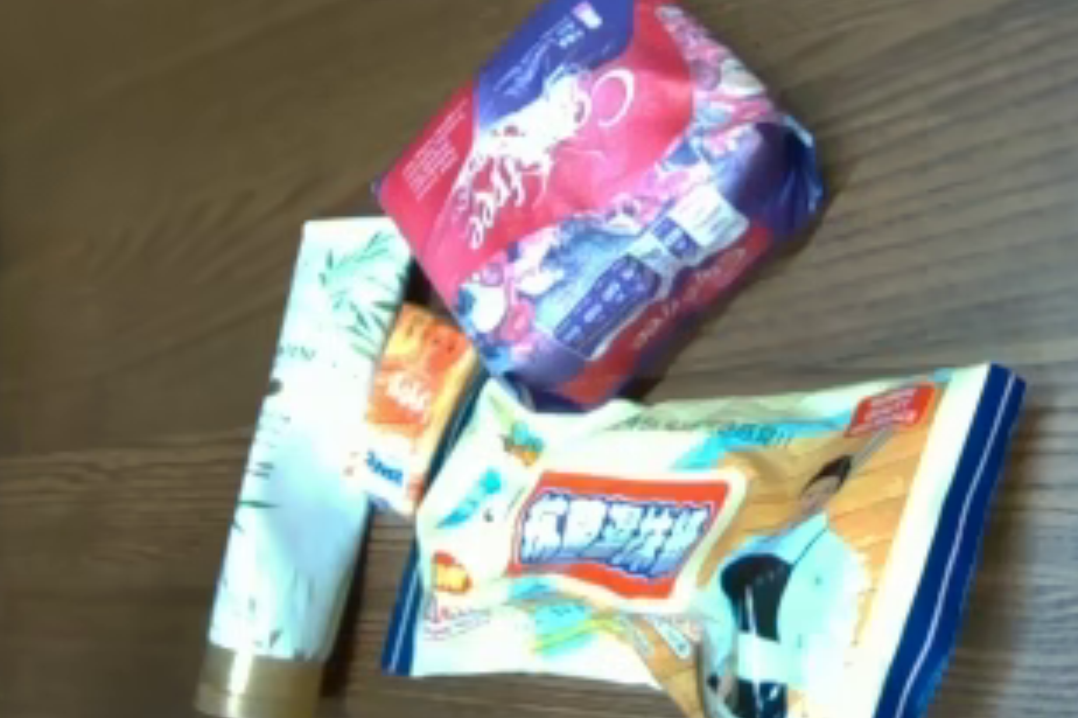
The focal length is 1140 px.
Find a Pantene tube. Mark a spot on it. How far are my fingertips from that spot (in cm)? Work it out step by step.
Where the fingertips would meet: at (522, 710), depth ≈ 9.5 cm
Pantene tube: at (299, 523), depth ≈ 45.1 cm
Ahead = object depth − fingertip depth = 45.1 − 9.5 = 35.6 cm
Right of the fingertips ≈ -8.9 cm
Down from the fingertips ≈ 5.7 cm
Total distance = √(ahead² + right² + down²) = √(35.6² + (-8.9)² + 5.7²) = 37.1 cm
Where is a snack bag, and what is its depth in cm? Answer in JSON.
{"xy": [694, 548], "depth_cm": 33.1}
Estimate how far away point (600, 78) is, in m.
0.372
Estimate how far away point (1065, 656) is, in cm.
32.2
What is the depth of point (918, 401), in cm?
31.8
